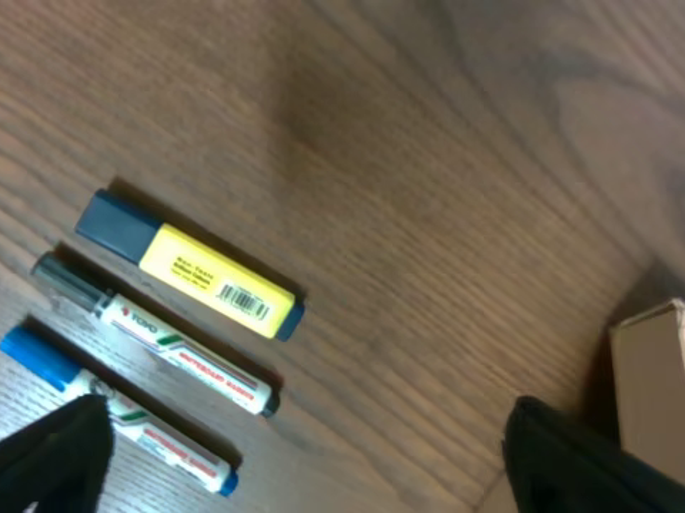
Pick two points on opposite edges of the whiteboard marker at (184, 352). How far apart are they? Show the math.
Physical span ~ 13.8 cm
Opposite edges: (36, 264), (278, 408)
Span in pixels = sqrt((278 - 36)**2 + (408 - 264)**2) = 282 px
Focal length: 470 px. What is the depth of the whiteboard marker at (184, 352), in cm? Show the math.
Depth = focal length * physical span / span in pixels = 470 * 13.8 / 282 = 23.0 cm
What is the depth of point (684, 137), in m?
0.27
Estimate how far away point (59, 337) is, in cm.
23.5
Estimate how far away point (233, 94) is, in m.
0.23
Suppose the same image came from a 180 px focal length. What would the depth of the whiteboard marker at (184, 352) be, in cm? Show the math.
Depth = focal length * physical span / span in pixels = 180 * 13.8 / 282 = 8.8 cm
